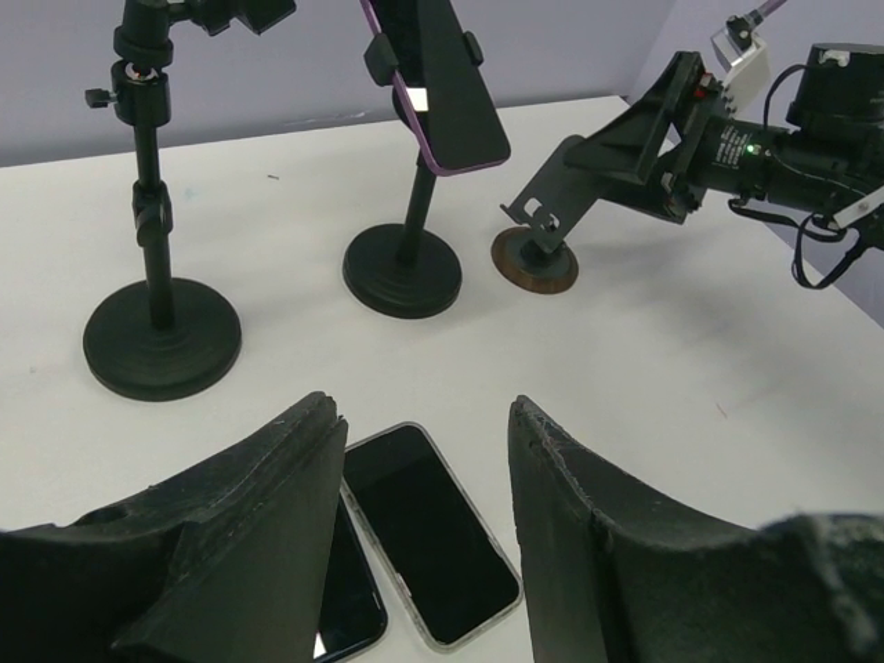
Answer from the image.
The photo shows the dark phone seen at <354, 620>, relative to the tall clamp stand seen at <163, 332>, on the right.
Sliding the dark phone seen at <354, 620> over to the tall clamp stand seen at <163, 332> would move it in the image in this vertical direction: up.
